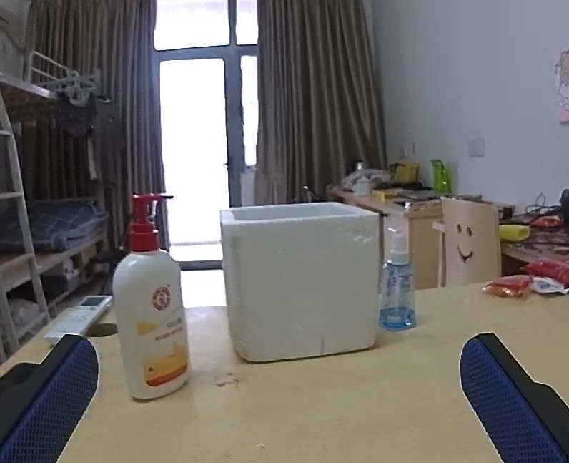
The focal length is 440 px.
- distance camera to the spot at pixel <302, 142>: 3.73 m
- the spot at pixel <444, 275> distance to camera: 1.48 m
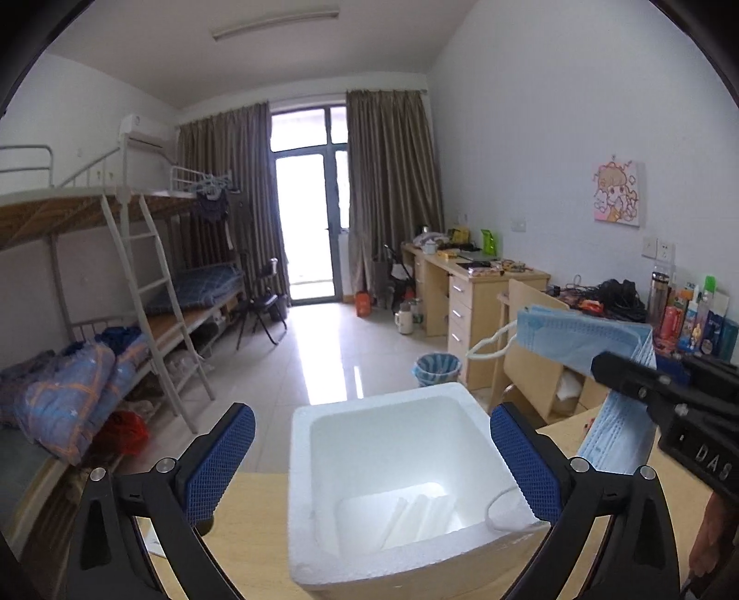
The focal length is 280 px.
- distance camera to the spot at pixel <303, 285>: 3.56 m
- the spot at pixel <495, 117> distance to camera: 1.62 m
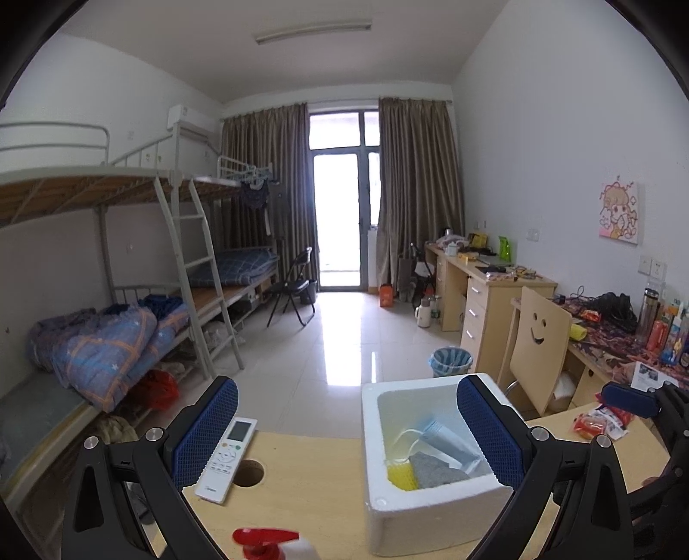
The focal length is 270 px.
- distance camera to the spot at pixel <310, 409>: 1.49 m
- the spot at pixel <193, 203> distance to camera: 2.82 m
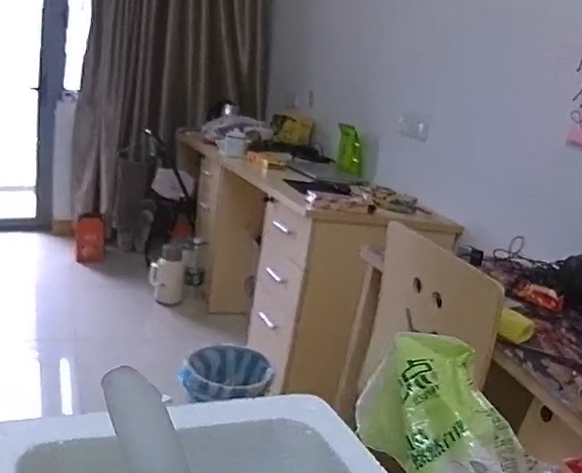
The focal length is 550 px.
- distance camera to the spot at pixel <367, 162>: 2.32 m
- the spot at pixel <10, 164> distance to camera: 3.14 m
